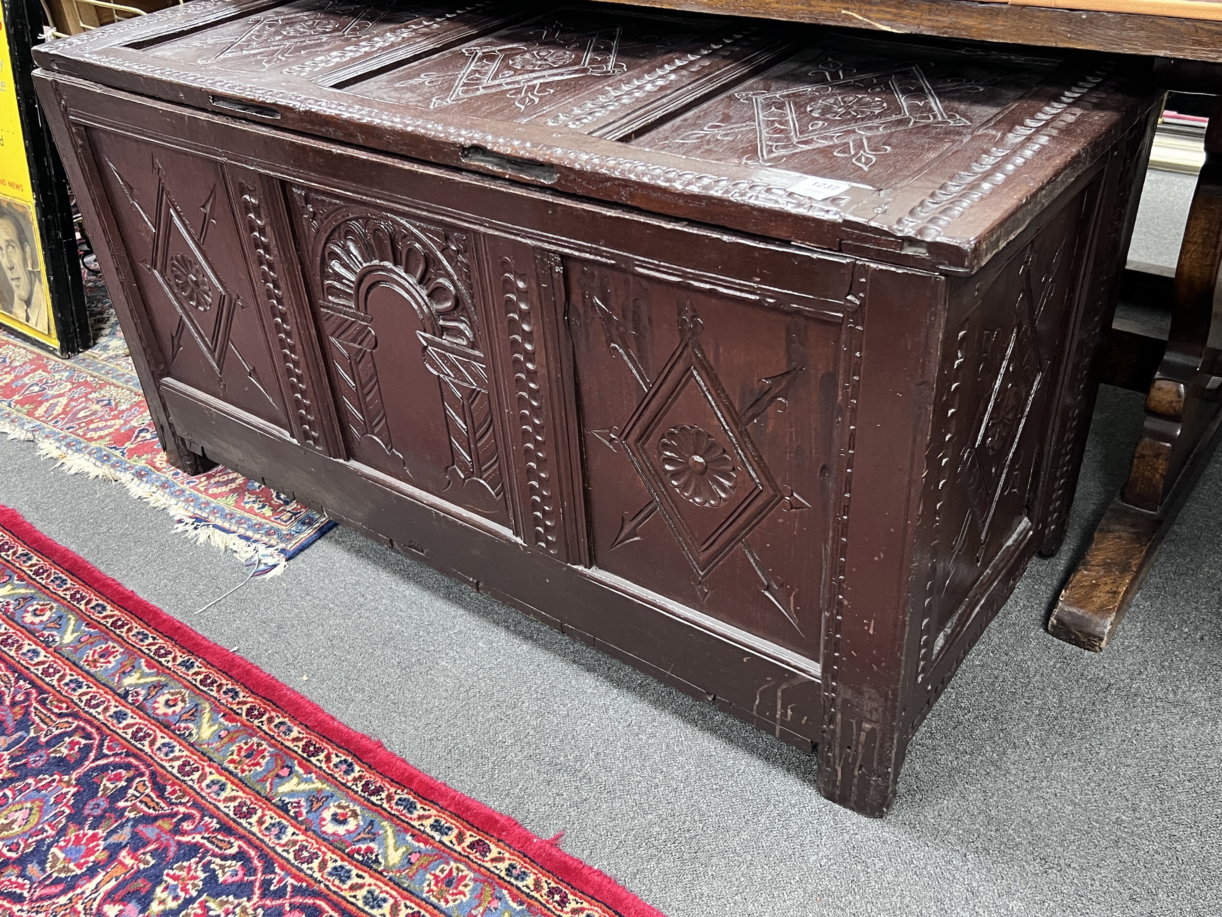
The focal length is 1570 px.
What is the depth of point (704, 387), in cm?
145.2
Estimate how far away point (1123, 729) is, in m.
1.67
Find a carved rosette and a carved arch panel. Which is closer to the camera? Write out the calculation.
Carved rosette: pixel (697, 466), depth ≈ 150.9 cm
Carved arch panel: pixel (403, 349), depth ≈ 170.5 cm
Depths: 150.9 < 170.5
Closer: carved rosette
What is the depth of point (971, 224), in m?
1.25
